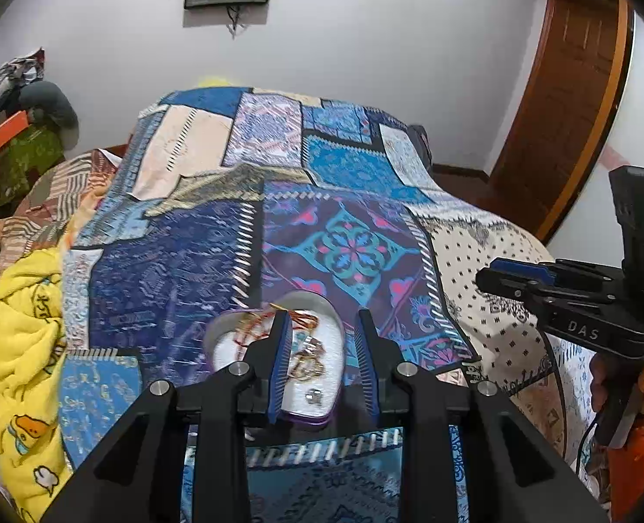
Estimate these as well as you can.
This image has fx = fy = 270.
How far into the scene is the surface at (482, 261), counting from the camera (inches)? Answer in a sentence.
In this image, the depth of the surface at (482, 261) is roughly 12.9 in.
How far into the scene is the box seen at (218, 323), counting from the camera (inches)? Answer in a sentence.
In this image, the depth of the box seen at (218, 323) is roughly 6.9 in.
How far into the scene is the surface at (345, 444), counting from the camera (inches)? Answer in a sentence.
In this image, the depth of the surface at (345, 444) is roughly 5.9 in.
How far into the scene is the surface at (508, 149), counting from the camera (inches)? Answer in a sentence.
In this image, the depth of the surface at (508, 149) is roughly 63.4 in.
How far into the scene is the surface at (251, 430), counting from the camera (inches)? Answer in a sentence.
In this image, the depth of the surface at (251, 430) is roughly 6.0 in.
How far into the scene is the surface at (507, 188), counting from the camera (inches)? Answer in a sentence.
In this image, the depth of the surface at (507, 188) is roughly 66.9 in.
